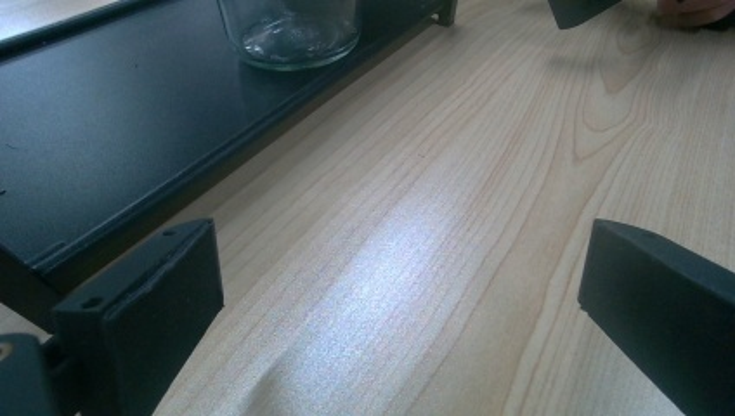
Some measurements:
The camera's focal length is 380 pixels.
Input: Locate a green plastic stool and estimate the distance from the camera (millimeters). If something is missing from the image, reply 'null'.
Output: null
